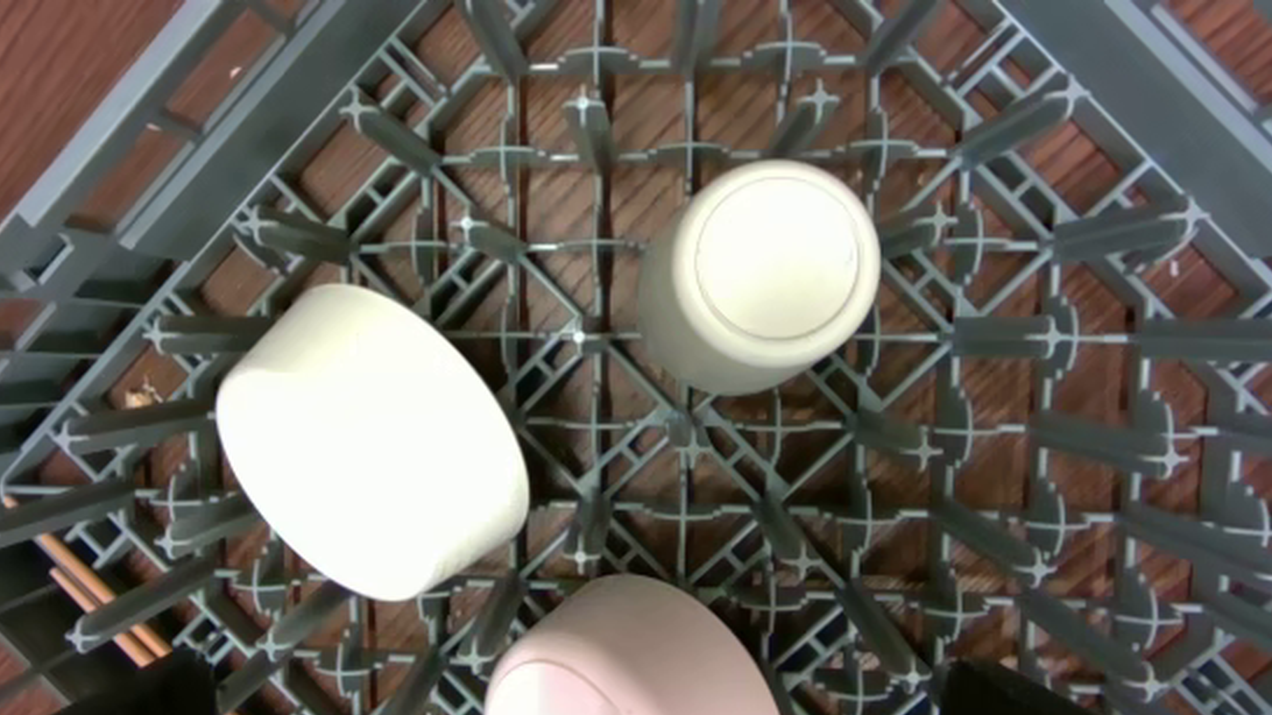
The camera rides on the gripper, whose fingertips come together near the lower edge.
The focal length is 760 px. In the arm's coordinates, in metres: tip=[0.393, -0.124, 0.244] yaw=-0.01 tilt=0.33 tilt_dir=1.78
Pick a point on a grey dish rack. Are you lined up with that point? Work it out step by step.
Grey dish rack: pixel (765, 522)
Spot straight below the gripper: (618, 438)
Error right in the image ~ 0.062 m
Error up in the image ~ -0.031 m
Image right, in the arm's axes = (cos(yaw), sin(yaw)) = (cos(-0.01), sin(-0.01)) = (1.000, -0.010)
Image up, in the arm's axes = (-sin(yaw), cos(yaw)) = (0.010, 1.000)
Move = error right * image right + error up * image up = 0.062 * (1.000, -0.010) + (-0.031) * (0.010, 1.000) = (0.062, -0.032) m
New position = tip + move = (0.393, -0.124) + (0.062, -0.032) = (0.455, -0.156) m
Distance to move = sqrt(0.062**2 + (-0.032)**2) = 0.070 m
Lined up (within 0.02 m)? 0.070 >= 0.02, so no
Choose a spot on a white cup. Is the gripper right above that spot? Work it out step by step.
White cup: pixel (373, 450)
Spot straight below the gripper: (618, 438)
Error right in the image ~ -0.073 m
Error up in the image ~ 0.009 m
Image right, in the arm's axes = (cos(yaw), sin(yaw)) = (cos(-0.01), sin(-0.01)) = (1.000, -0.010)
Image up, in the arm's axes = (-sin(yaw), cos(yaw)) = (0.010, 1.000)
Move = error right * image right + error up * image up = -0.073 * (1.000, -0.010) + 0.009 * (0.010, 1.000) = (-0.073, 0.010) m
New position = tip + move = (0.393, -0.124) + (-0.073, 0.010) = (0.320, -0.114) m
Distance to move = sqrt((-0.073)**2 + 0.010**2) = 0.074 m
Lined up (within 0.02 m)? 0.074 >= 0.02, so no
